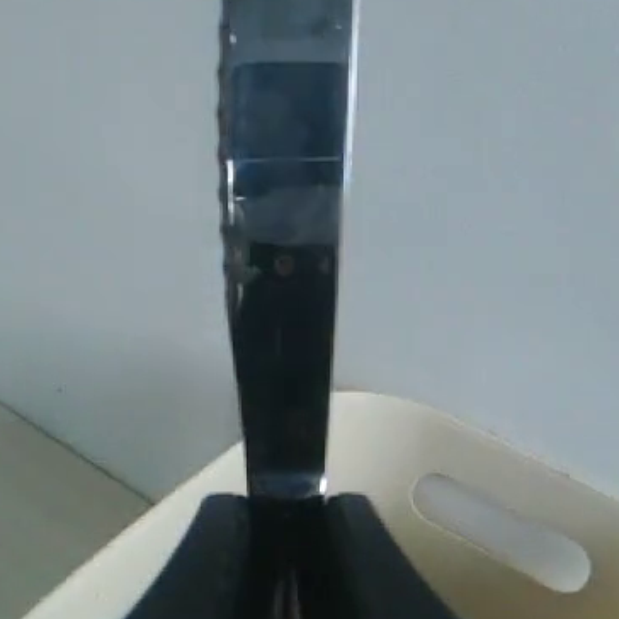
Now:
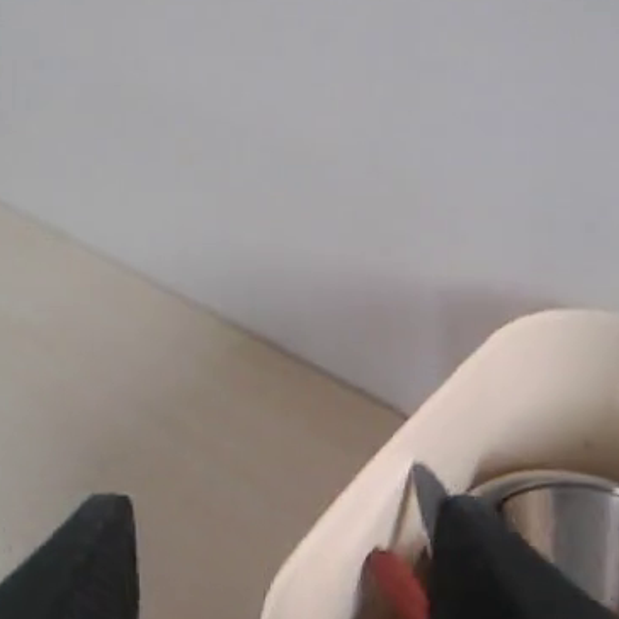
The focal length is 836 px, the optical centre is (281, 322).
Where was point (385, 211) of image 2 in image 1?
[182, 272]
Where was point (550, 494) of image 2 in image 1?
hidden
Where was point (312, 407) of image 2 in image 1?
[67, 497]
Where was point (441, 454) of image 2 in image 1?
hidden
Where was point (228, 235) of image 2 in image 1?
[0, 287]
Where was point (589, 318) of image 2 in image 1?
[386, 405]
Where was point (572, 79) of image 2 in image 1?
[393, 141]
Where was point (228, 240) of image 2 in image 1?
out of view
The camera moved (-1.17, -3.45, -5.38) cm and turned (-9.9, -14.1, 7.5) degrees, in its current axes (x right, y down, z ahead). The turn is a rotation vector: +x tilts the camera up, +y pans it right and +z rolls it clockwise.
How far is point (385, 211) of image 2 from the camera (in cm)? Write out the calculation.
Match in image 1: (182, 272)
Lens distortion: small
With the camera's turn undone = (182, 272) rotated by (9.9, 14.1, -7.5) degrees = (373, 124)
Disparity in y = 124 − 211 = -87 px
Pixels from centre = 124 − 322 = -198 px
Depth = (focal length × move down − pixels from centre × move ahead) / disparity = (836 × (-3.45) − (-198) × (-5.38)) / (-87) = (-2884.2 − 1065.24) / (-87) = -3949.44 / (-87) = 45.4 cm
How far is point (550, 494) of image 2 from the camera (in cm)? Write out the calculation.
Match in image 1: hidden, so can't triangulate
Depth by eye ≈ 38.6 cm
